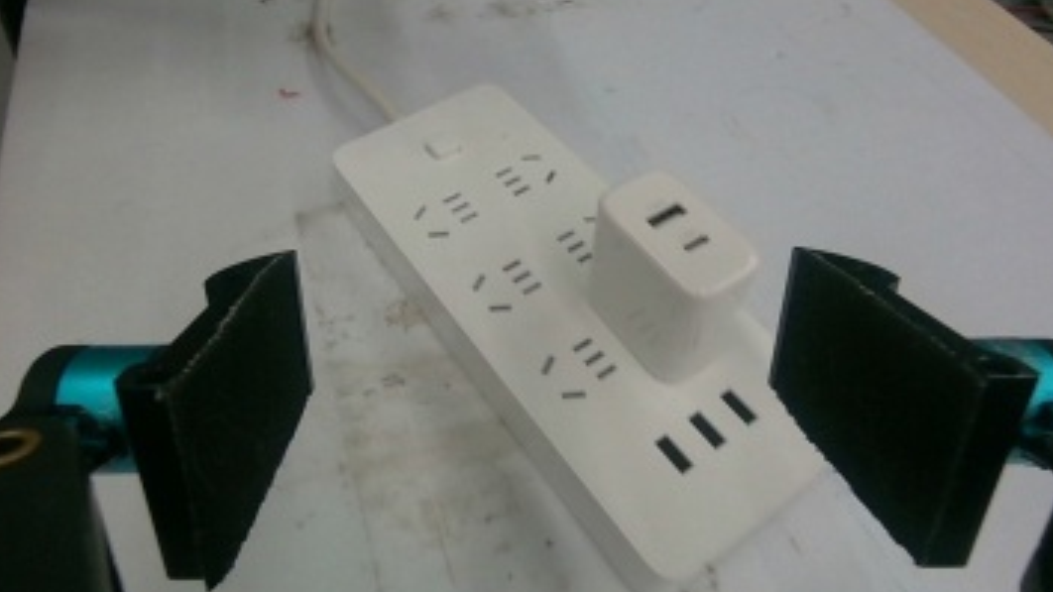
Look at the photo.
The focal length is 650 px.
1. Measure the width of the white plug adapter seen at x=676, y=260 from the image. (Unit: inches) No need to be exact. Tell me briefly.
It measures about 2 inches.
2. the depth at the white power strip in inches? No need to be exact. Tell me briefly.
Depth: 8 inches.
